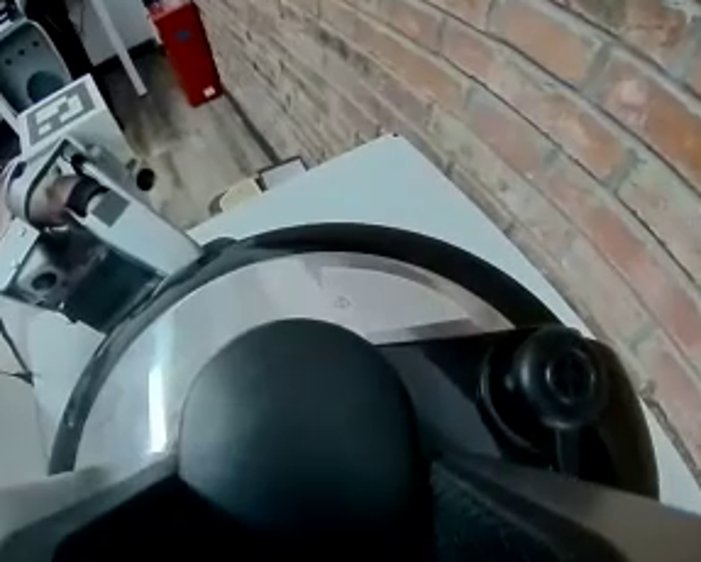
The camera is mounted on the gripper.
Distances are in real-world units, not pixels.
<question>Next, the distance between the spot at [240, 416] and the spot at [142, 15]. Roughly is fine. Tell me briefly.</question>
<answer>I get 2742 millimeters.</answer>
<question>Less than 1000 millimeters from the camera: is that where the spot at [504, 194] is?</question>
<answer>Yes</answer>
<question>I want to know how far the black knob at [299, 480] is from the spot at [541, 20]. Roughly is fine. Tell me briefly.</question>
<answer>~370 millimeters</answer>
